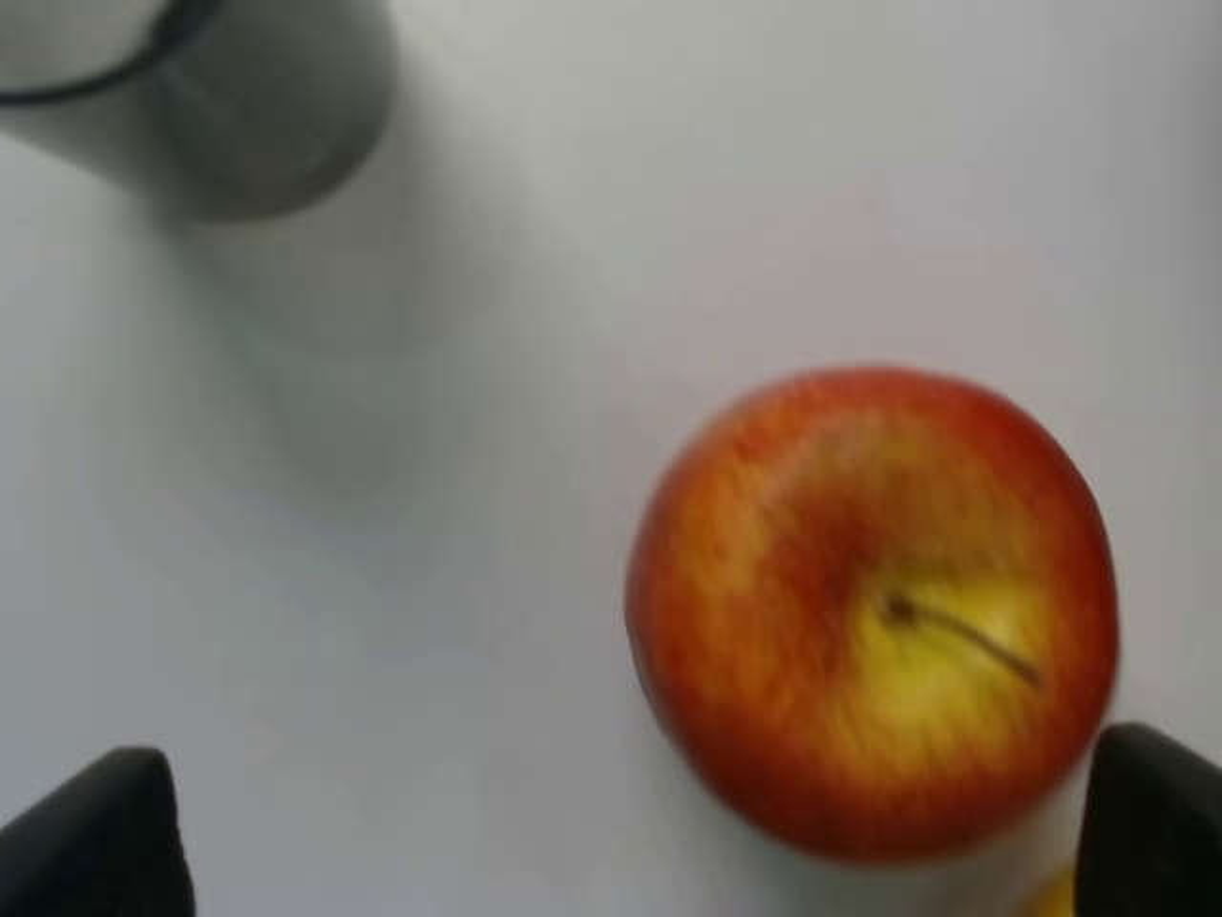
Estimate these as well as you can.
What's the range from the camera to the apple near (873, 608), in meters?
0.168 m
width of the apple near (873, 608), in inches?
2.8 in
